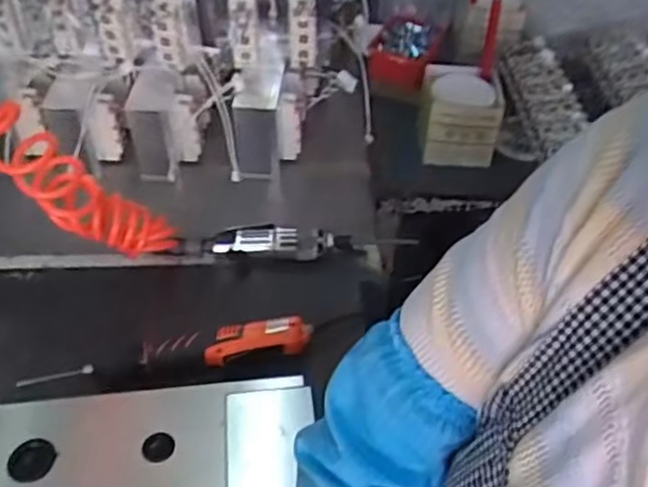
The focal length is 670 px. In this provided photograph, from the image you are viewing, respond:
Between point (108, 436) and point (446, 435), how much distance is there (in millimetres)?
414

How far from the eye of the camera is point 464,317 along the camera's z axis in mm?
332

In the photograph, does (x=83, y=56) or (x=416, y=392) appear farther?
(x=83, y=56)

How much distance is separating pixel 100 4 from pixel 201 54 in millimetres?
168

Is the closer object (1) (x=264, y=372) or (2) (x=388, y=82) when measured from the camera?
(1) (x=264, y=372)

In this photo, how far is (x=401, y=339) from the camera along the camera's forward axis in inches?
14.45

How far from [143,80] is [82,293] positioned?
1.128 feet

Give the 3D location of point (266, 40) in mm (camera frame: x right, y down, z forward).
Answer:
(-87, -308, 1015)

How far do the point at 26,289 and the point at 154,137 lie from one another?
0.28 m

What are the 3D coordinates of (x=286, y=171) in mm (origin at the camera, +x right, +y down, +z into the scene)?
(-61, -116, 1074)

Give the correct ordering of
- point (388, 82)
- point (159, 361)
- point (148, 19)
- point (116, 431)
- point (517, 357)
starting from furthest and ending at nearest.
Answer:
point (388, 82)
point (148, 19)
point (159, 361)
point (116, 431)
point (517, 357)

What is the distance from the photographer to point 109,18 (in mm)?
962

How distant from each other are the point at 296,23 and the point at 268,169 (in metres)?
0.22

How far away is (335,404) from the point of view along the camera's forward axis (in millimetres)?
387

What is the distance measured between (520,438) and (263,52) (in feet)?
2.75

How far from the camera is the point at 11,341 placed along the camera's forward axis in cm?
82.0

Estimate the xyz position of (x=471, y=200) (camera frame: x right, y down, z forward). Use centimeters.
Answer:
(23.5, -6.8, 106.6)

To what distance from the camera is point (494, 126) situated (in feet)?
3.51

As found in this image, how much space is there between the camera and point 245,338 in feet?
2.48

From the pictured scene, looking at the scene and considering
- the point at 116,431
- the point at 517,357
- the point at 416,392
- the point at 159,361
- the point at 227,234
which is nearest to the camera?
the point at 517,357

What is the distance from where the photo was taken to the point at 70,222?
2.414ft

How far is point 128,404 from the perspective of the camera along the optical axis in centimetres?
66.6
